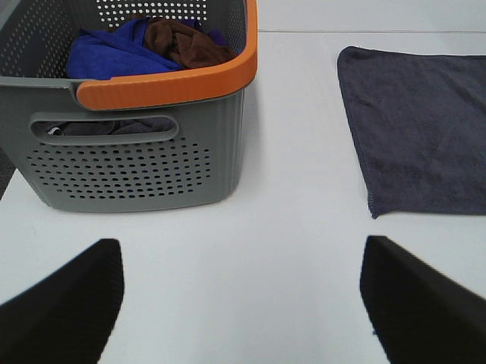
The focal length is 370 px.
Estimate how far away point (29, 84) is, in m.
0.28
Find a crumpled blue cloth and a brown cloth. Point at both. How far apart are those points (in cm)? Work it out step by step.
Crumpled blue cloth: at (107, 53), depth ≈ 51.9 cm
Brown cloth: at (186, 42), depth ≈ 54.2 cm
Gap in the image plane ≈ 10.8 cm
Depth gap = 54.2 - 51.9 = 2.3 cm
Straight-line distance = √(gap in the image plane² + depth gap²) = √(10.8² + 2.3²) = 11.0 cm
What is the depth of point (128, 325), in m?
0.35
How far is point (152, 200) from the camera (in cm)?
41.0
